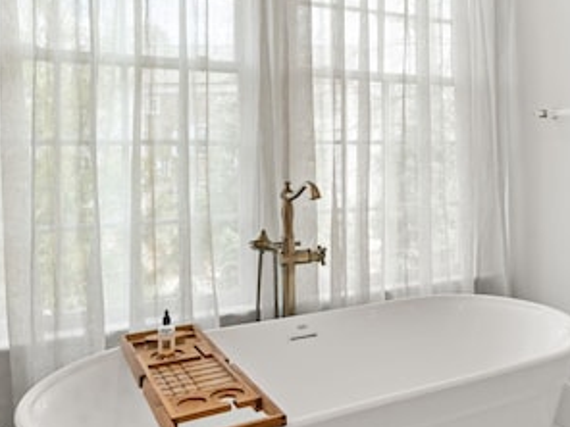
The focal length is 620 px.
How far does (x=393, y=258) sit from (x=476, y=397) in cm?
93

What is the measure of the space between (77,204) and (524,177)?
182 centimetres

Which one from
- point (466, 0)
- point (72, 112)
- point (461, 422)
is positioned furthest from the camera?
point (466, 0)

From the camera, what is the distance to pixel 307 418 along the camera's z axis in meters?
1.46

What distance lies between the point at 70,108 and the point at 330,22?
958 mm

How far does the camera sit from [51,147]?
2014 mm

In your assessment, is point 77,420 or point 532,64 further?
point 532,64

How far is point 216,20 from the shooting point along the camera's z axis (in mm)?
2168

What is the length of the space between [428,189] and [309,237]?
21.9 inches

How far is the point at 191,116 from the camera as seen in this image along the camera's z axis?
7.08 ft

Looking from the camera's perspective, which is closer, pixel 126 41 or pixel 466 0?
pixel 126 41

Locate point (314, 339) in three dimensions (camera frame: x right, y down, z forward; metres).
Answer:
(0.11, 0.43, 2.20)

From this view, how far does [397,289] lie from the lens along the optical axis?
255cm

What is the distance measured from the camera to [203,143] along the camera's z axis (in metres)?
2.17

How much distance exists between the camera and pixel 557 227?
2507 millimetres

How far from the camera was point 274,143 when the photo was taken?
2.28 meters

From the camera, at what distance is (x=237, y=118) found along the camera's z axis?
223cm

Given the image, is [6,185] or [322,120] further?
[322,120]

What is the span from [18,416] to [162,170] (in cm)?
84

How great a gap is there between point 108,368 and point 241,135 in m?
0.85

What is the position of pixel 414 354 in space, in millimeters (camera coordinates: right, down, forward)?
(485, 516, 2298)

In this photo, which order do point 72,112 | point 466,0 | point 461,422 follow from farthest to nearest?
point 466,0, point 72,112, point 461,422

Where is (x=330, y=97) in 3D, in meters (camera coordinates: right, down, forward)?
(0.18, -0.45, 2.35)
